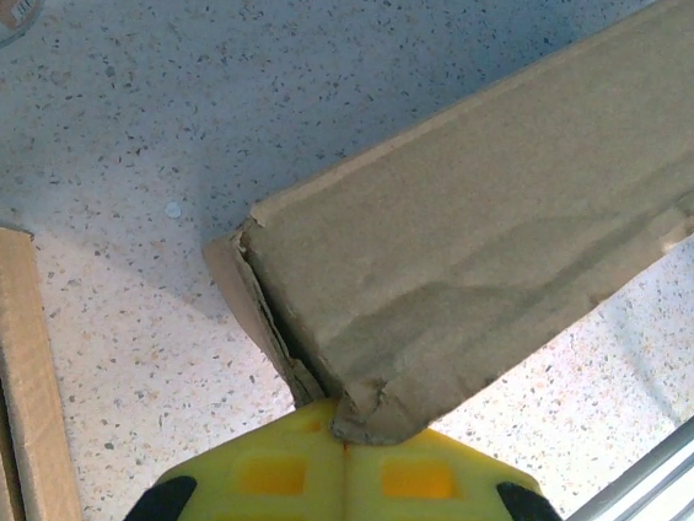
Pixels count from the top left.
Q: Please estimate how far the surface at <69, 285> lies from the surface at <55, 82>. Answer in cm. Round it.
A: I'd say 9 cm.
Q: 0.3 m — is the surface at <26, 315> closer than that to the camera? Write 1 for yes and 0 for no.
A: 1
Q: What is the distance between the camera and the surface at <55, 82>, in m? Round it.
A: 0.22 m from the camera.
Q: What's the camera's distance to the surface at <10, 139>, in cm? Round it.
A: Depth: 21 cm.
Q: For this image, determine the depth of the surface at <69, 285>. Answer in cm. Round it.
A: The camera is 22 cm from the surface at <69, 285>.
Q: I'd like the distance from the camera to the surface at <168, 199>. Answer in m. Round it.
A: 0.23 m.
